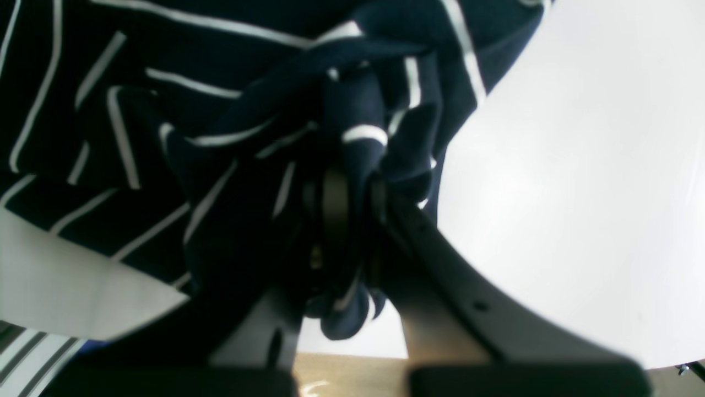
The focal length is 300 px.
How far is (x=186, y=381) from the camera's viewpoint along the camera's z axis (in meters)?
0.037

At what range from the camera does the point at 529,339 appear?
0.050 metres

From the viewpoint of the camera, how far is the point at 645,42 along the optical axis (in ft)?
0.542

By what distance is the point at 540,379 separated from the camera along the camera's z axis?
3.7cm

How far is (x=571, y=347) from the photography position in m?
0.049

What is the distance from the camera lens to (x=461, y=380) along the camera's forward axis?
0.122ft
